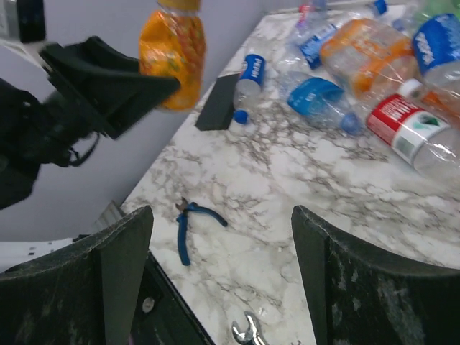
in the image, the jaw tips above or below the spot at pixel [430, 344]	Above
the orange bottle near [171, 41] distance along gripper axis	17.5 centimeters
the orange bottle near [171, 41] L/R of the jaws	Left
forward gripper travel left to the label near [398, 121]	20.8 centimeters
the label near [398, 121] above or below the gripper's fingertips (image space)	Above
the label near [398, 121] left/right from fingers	22.6 centimeters to the right
